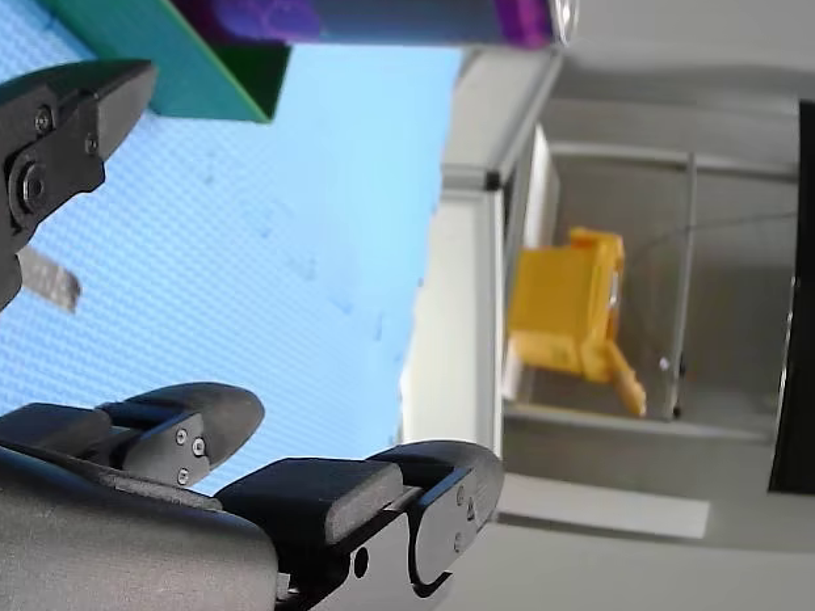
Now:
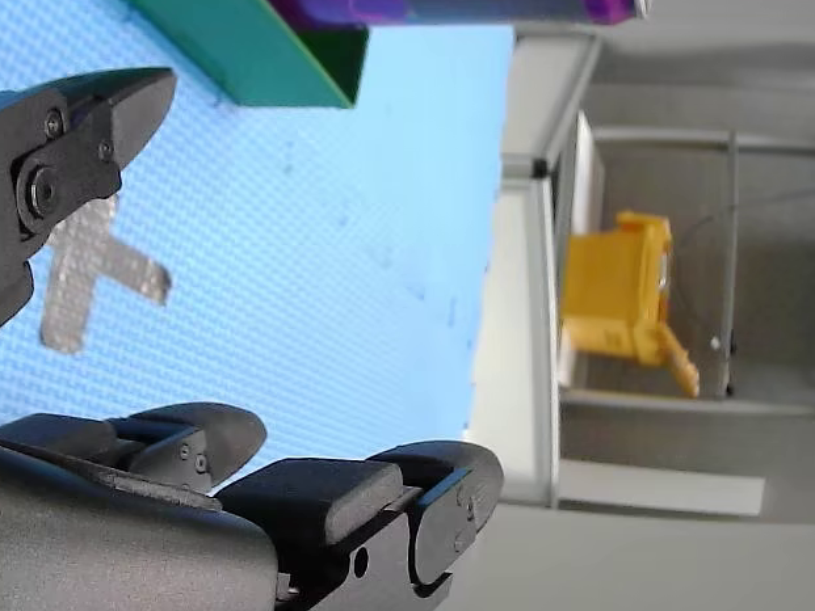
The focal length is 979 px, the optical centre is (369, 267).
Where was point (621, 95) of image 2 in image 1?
[581, 110]
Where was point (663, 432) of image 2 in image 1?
[607, 450]
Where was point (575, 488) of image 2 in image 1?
[515, 502]
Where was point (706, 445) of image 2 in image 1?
[651, 465]
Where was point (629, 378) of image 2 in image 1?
[574, 394]
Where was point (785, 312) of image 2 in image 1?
[737, 336]
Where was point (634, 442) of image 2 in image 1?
[577, 459]
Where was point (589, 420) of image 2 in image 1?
[533, 434]
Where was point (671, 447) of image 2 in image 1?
[614, 466]
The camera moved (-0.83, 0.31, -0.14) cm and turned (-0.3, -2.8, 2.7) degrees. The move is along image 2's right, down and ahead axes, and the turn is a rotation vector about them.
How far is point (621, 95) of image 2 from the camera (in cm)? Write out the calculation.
In image 1: (581, 110)
Lens distortion: too large to triangulate
Depth by eye ≈ 250.1 cm
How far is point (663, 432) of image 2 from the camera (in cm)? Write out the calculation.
In image 1: (607, 450)
Lens distortion: too large to triangulate
Depth by eye ≈ 212.4 cm
